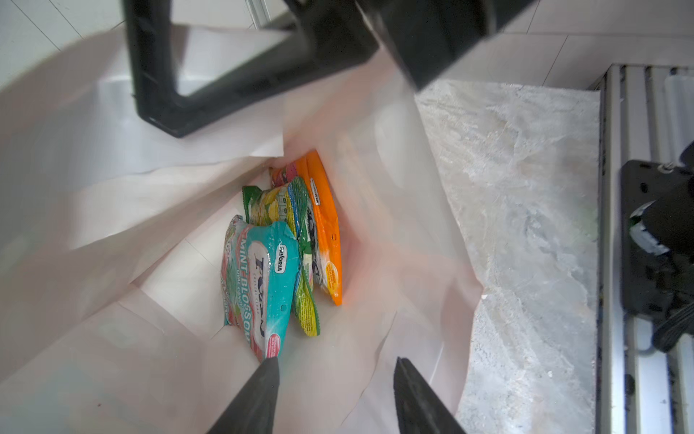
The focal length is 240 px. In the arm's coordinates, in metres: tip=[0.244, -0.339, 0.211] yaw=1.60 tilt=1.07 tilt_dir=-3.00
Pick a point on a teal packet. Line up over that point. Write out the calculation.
Teal packet: at (259, 277)
Where the gripper would land: (368, 393)
Offset right in the image: about -0.083 m
Offset up in the image: about 0.078 m
Image right, in the arm's axes = (cos(yaw), sin(yaw)) = (cos(1.60), sin(1.60)) = (-0.029, 1.000)
Image up, in the arm's axes = (-sin(yaw), cos(yaw)) = (-1.000, -0.029)
Move = offset right * image right + offset up * image up = -0.083 * (-0.029, 1.000) + 0.078 * (-1.000, -0.029) = (-0.076, -0.085) m
Target = tip + move = (0.244, -0.339) + (-0.076, -0.085) = (0.168, -0.424) m
Length of the move = sqrt((-0.076)^2 + (-0.085)^2) = 0.114 m
Lined up before moving (within 0.02 m)? 0.114 >= 0.02, so no
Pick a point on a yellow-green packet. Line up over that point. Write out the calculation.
Yellow-green packet: at (274, 203)
Where the gripper would land: (368, 393)
Offset right in the image: about -0.071 m
Offset up in the image: about 0.143 m
Image right, in the arm's axes = (cos(yaw), sin(yaw)) = (cos(1.60), sin(1.60)) = (-0.029, 1.000)
Image up, in the arm's axes = (-sin(yaw), cos(yaw)) = (-1.000, -0.029)
Move = offset right * image right + offset up * image up = -0.071 * (-0.029, 1.000) + 0.143 * (-1.000, -0.029) = (-0.141, -0.075) m
Target = tip + move = (0.244, -0.339) + (-0.141, -0.075) = (0.103, -0.414) m
Length of the move = sqrt((-0.141)^2 + (-0.075)^2) = 0.160 m
Lined up before moving (within 0.02 m)? 0.160 >= 0.02, so no
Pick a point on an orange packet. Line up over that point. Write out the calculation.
Orange packet: at (325, 225)
Where the gripper would land: (368, 393)
Offset right in the image: about -0.022 m
Offset up in the image: about 0.117 m
Image right, in the arm's axes = (cos(yaw), sin(yaw)) = (cos(1.60), sin(1.60)) = (-0.029, 1.000)
Image up, in the arm's axes = (-sin(yaw), cos(yaw)) = (-1.000, -0.029)
Move = offset right * image right + offset up * image up = -0.022 * (-0.029, 1.000) + 0.117 * (-1.000, -0.029) = (-0.116, -0.025) m
Target = tip + move = (0.244, -0.339) + (-0.116, -0.025) = (0.128, -0.364) m
Length of the move = sqrt((-0.116)^2 + (-0.025)^2) = 0.119 m
Lined up before moving (within 0.02 m)? 0.119 >= 0.02, so no
